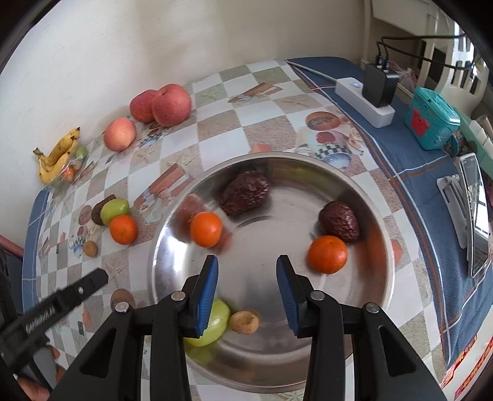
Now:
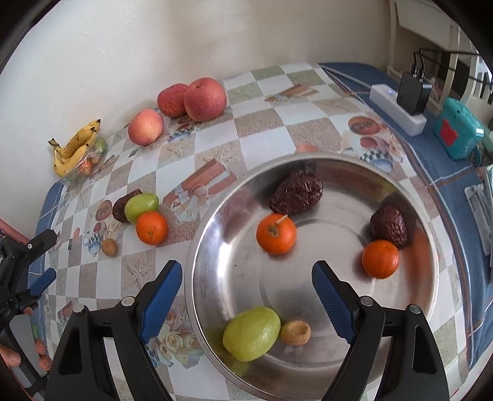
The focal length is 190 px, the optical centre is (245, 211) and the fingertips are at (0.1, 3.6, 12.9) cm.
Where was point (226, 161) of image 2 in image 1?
[186, 164]
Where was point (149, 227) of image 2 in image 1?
[120, 230]
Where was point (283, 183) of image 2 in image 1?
[231, 183]
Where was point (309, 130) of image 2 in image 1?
[265, 130]
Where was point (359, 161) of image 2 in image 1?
[307, 158]
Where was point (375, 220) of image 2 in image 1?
[322, 216]
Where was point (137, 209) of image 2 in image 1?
[110, 214]
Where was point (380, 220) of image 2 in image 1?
[325, 216]
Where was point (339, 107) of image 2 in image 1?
[299, 104]
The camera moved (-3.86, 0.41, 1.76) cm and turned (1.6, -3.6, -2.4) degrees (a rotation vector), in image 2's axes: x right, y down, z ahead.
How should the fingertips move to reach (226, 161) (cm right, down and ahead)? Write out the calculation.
Same point in image 1: (186, 164)
Lens distortion: too large to triangulate
Depth ≈ 23.8 cm
Right of the camera ≈ -2.5 cm
Down from the camera ≈ -6.5 cm
Offset = (right, down, depth) - fingertips = (-2.5, -6.5, 23.8) - (0.1, 3.6, 12.9) = (-2.6, -10.1, 10.9) cm
Between the fingers? no
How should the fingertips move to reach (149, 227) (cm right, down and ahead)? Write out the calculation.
Same point in image 1: (120, 230)
Lens distortion: too large to triangulate
Depth ≈ 19.1 cm
Right of the camera ≈ -10.6 cm
Down from the camera ≈ 1.8 cm
Offset = (right, down, depth) - fingertips = (-10.6, 1.8, 19.1) - (0.1, 3.6, 12.9) = (-10.7, -1.8, 6.2) cm
Between the fingers? no
